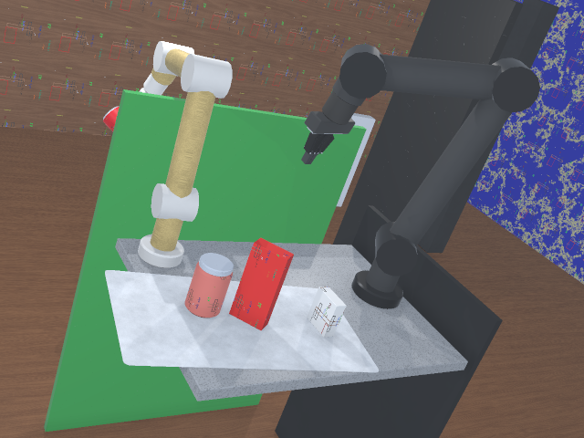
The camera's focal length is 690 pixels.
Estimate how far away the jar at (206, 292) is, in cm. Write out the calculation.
True span ~ 13.6 cm
Edges: (199, 315), (219, 255)
Span in the image = sqrt((219 - 199)**2 + (315 - 255)**2) = 63 px
Distance = focal length * true span / span in the image = 690 * 13.6 / 63 = 149.0 cm
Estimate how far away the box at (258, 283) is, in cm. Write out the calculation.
True span ~ 8.9 cm
Edges: (241, 277), (279, 291)
Span in the image = sqrt((279 - 241)**2 + (291 - 277)**2) = 40 px
Distance = focal length * true span / span in the image = 690 * 8.9 / 40 = 153.5 cm
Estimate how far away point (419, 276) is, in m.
1.866
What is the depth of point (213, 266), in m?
1.450
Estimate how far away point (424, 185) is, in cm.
170.3
